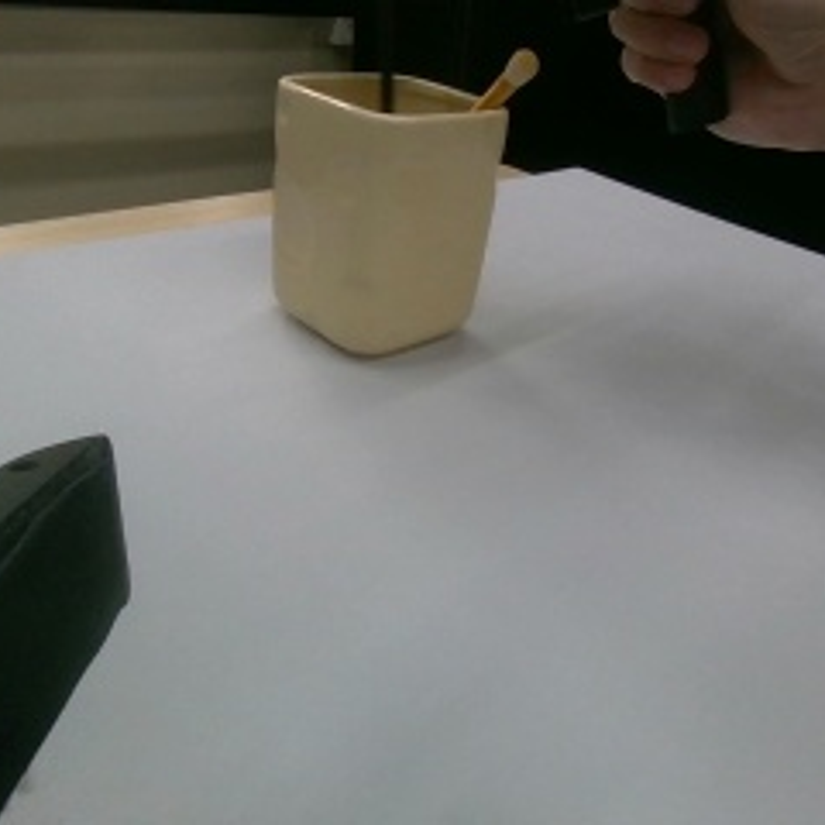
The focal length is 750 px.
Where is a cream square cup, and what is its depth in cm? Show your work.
Position in the image: (383, 173)
Endpoints: (373, 356), (392, 109)
Span in pixels = √((392 - 373)² + (356 - 109)²) = 248 px
Physical span ≈ 10.7 cm
Distance = focal length · physical span / span in pixels = 750 · 10.7 / 248 = 32.4 cm
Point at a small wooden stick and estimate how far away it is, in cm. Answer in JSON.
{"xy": [520, 70], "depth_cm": 31.7}
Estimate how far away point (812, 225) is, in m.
1.004
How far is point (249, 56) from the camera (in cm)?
163.8
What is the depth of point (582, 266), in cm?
49.0
